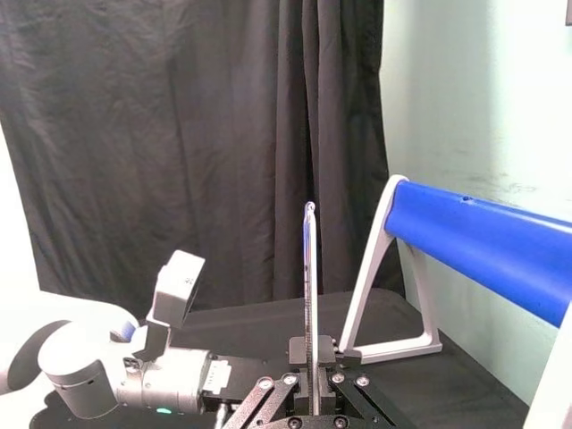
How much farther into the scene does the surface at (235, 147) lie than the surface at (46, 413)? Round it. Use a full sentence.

Along the optical axis, the surface at (235, 147) is offset behind the surface at (46, 413) by 69 cm.

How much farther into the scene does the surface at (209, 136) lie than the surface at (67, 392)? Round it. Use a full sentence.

Along the optical axis, the surface at (209, 136) is offset behind the surface at (67, 392) by 85 cm.

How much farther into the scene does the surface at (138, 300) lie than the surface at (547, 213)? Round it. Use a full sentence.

Along the optical axis, the surface at (138, 300) is offset behind the surface at (547, 213) by 69 cm.

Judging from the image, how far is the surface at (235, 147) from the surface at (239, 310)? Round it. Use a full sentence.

The surface at (235, 147) and the surface at (239, 310) sit about 62 cm from each other.

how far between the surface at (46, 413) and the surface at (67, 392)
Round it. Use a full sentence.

The surface at (46, 413) and the surface at (67, 392) are 22 cm apart.

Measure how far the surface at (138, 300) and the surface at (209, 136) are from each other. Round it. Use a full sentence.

Going straight from the surface at (138, 300) to the surface at (209, 136) covers 70 cm.

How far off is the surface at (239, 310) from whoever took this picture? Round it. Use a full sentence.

The camera is separated from the surface at (239, 310) by 71 cm.

